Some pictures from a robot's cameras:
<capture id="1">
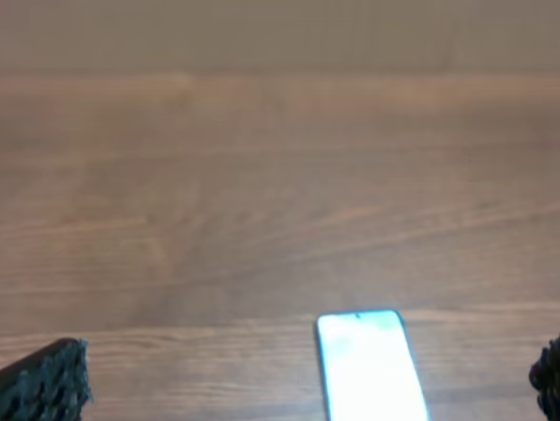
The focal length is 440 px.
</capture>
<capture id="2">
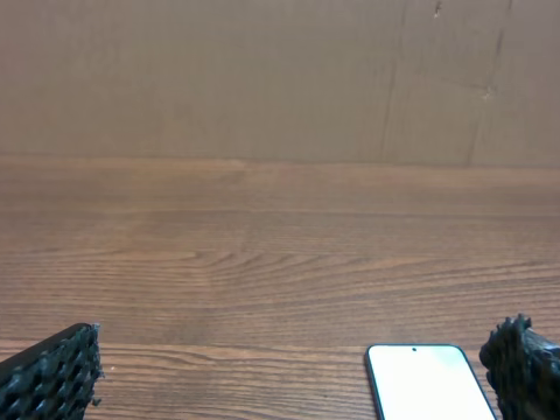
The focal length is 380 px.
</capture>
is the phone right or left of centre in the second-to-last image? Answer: Right
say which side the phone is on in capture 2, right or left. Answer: Right
